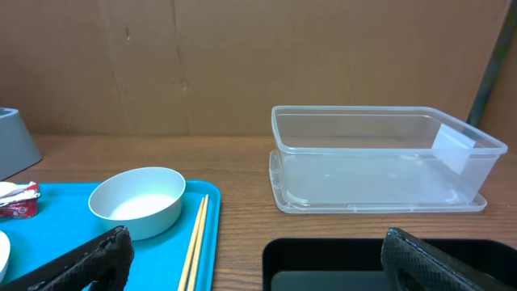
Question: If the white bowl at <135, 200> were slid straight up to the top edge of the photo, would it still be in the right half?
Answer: no

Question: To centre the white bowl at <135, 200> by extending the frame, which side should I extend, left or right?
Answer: left

